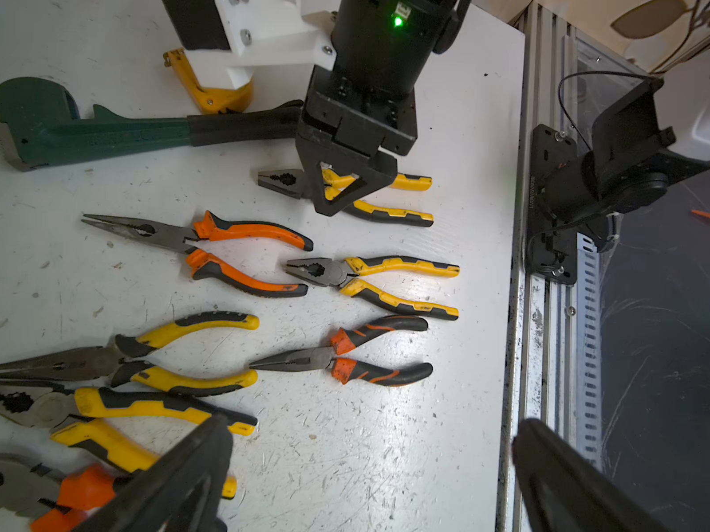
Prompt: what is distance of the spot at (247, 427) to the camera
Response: Roughly 230 mm from the viewpoint.

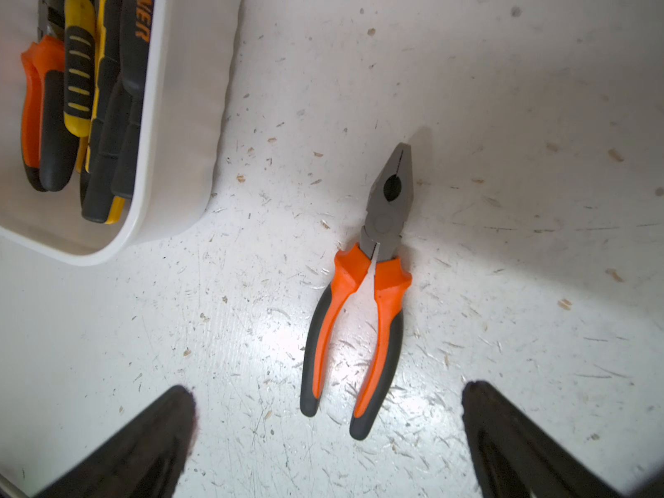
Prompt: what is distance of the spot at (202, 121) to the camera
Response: Roughly 156 mm from the viewpoint.

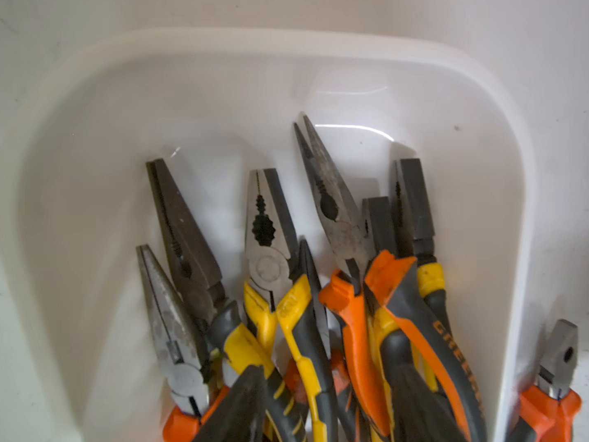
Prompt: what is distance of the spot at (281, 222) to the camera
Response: Roughly 130 mm from the viewpoint.

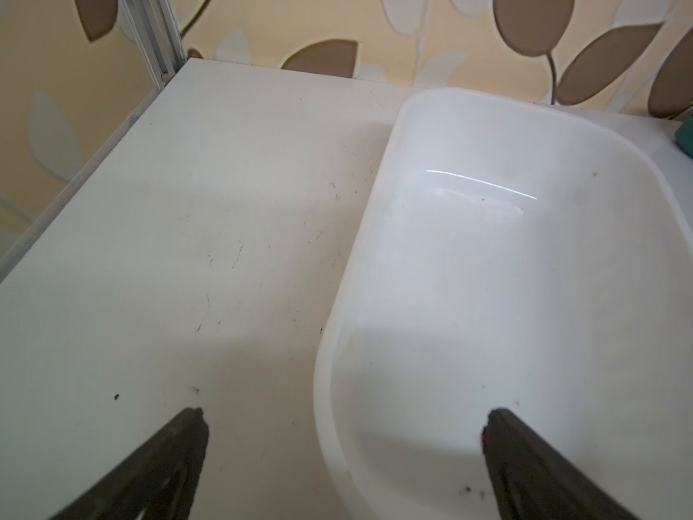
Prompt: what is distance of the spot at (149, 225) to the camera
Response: Roughly 213 mm from the viewpoint.

